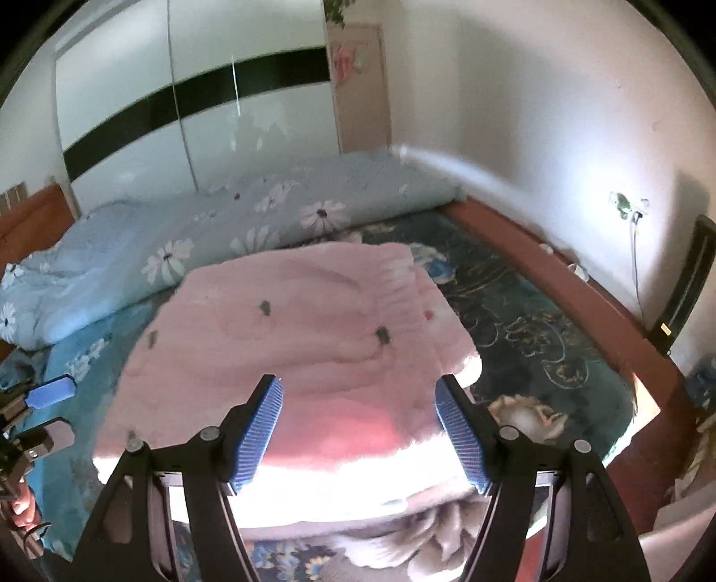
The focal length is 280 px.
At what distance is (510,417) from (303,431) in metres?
0.27

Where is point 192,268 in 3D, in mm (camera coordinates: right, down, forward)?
(-428, -102, 629)

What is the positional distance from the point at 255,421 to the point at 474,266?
532mm

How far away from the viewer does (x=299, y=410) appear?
14.1 cm

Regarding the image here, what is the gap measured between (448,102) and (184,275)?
7.401 ft

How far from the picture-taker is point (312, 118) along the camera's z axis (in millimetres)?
1404

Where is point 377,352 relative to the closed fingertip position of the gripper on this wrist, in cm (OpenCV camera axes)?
(1.3, -0.9, 4.1)

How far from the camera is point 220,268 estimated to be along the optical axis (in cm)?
26.6

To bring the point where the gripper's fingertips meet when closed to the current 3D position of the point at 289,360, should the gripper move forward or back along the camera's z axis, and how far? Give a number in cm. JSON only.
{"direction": "forward", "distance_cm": 4.7}

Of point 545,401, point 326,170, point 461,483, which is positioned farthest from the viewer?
point 326,170

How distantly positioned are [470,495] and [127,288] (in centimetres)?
89.1

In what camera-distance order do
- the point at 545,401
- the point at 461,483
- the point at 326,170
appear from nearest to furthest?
1. the point at 461,483
2. the point at 545,401
3. the point at 326,170

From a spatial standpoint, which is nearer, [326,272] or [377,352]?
[377,352]

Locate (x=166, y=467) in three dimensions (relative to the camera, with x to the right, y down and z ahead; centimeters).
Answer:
(-5.5, 4.7, 5.6)

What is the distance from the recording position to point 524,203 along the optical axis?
1509 millimetres

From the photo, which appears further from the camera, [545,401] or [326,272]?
[545,401]

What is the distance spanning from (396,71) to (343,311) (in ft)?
9.96

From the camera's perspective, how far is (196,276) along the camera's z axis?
266 millimetres

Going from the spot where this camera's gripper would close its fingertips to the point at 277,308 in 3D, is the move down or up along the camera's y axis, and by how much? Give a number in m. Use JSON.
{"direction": "up", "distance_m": 0.036}

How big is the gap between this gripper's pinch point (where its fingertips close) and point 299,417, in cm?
3.9

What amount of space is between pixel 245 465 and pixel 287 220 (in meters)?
0.69

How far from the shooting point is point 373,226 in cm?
71.1

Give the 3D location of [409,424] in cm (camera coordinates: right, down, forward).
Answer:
(2.7, 5.8, 12.8)

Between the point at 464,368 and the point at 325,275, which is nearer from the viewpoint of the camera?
the point at 464,368

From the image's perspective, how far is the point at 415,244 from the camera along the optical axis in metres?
0.61

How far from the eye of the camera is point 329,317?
0.646ft

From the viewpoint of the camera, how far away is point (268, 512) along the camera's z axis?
133 millimetres
